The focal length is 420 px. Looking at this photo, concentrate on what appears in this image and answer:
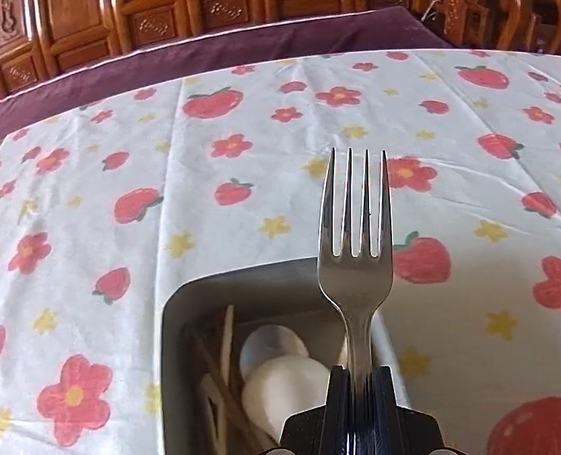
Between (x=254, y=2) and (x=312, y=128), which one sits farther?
(x=254, y=2)

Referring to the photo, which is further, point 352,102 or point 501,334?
point 352,102

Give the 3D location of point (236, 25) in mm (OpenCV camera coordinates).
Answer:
(-154, -599, 1130)

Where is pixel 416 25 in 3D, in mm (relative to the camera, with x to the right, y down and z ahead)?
(341, -564, 993)

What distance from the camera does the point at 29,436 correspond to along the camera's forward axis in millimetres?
236

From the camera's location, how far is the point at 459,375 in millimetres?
232

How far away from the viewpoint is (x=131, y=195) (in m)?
0.407

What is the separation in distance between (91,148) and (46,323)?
0.262 m

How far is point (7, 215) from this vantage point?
1.404 ft

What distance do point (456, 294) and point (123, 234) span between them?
0.290 metres

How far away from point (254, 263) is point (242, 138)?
0.182 meters

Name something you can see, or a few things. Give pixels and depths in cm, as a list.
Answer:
- grey tray [174, 357]: 22.6 cm
- metal fork [357, 263]: 14.7 cm
- desk [295, 122]: 46.3 cm
- metal spoon [271, 344]: 24.5 cm
- white spoon [281, 384]: 21.2 cm

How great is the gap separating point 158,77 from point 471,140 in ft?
2.450

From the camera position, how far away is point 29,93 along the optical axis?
3.467 feet

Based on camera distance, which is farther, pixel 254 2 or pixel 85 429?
pixel 254 2

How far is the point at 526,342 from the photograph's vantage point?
240mm

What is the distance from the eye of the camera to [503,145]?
403mm

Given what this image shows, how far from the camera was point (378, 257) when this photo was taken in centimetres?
14.7
